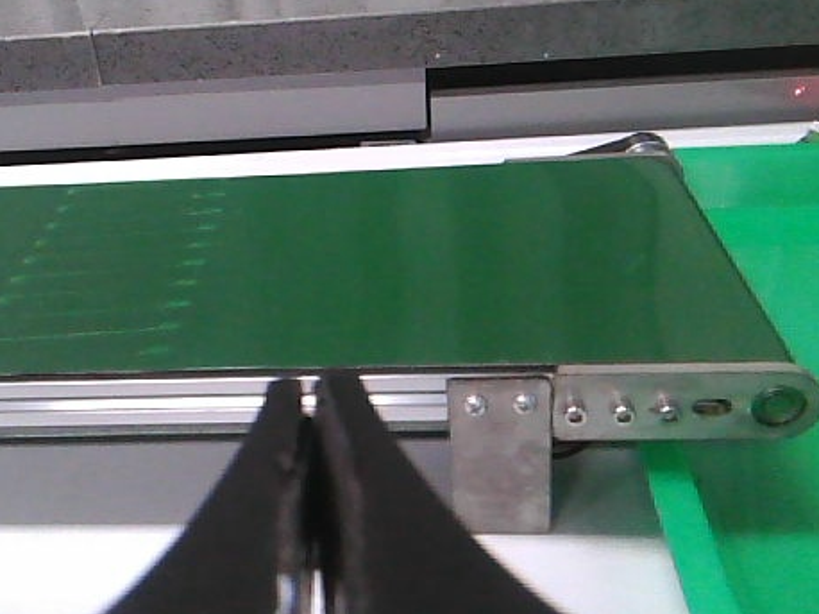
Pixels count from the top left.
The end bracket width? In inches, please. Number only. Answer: 1.3
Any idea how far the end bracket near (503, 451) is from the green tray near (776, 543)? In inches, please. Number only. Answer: 3.8
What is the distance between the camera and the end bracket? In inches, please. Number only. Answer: 11.8
